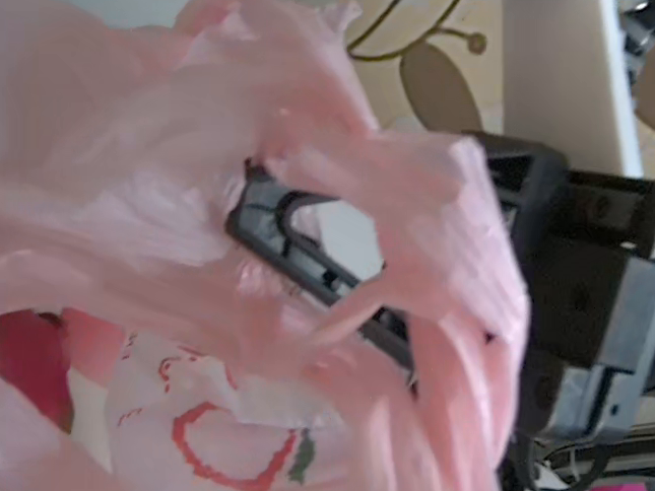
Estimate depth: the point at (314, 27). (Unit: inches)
5.8 inches
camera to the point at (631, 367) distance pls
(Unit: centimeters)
16.4 centimeters
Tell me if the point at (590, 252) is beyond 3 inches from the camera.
yes
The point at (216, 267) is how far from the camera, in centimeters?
15.8 centimeters
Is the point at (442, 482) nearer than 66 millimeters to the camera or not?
no
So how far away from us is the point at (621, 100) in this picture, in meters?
0.186 meters
